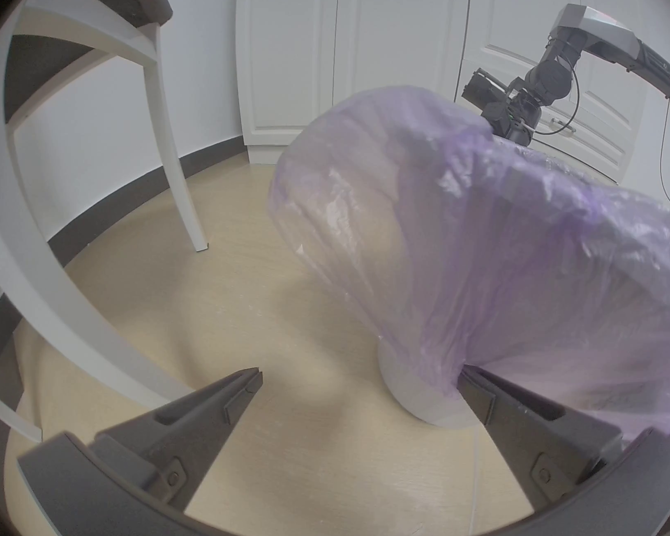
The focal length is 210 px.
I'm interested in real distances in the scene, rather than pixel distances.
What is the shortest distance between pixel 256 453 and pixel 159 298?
0.973ft

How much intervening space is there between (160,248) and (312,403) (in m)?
0.469

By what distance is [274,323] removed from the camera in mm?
286

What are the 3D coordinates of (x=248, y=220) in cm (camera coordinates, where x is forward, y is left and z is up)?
(49.5, 21.2, 11.6)

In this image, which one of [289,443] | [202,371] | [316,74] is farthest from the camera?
[316,74]

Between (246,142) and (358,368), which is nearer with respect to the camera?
(358,368)

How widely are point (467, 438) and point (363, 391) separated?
13.1 cm

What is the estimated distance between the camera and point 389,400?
20.8 centimetres

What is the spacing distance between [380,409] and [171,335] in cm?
29.8

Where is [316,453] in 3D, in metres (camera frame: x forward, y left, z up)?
(0.169, 0.022, -0.183)

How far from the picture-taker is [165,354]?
0.238 meters

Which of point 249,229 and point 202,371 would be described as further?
point 249,229

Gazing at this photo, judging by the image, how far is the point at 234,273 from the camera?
1.173 feet

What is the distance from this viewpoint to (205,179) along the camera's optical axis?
0.751 m

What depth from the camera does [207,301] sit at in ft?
1.017

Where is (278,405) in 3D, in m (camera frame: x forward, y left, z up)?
(0.205, 0.064, -0.150)

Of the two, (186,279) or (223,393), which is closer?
(223,393)

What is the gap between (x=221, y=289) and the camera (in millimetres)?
329

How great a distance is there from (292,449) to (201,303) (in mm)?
249

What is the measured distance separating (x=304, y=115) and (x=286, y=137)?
0.114 metres

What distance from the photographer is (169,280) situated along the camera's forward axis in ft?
1.118

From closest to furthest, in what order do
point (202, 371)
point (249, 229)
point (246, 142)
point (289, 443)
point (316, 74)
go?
point (289, 443) → point (202, 371) → point (249, 229) → point (316, 74) → point (246, 142)

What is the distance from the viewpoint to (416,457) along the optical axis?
0.524ft
